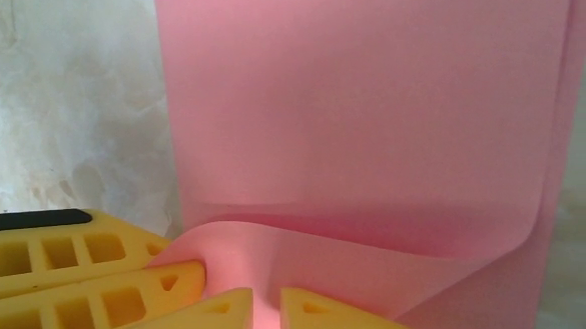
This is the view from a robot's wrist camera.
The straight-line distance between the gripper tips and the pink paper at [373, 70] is 6 centimetres.
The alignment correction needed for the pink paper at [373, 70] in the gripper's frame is 2 centimetres right and 5 centimetres up.
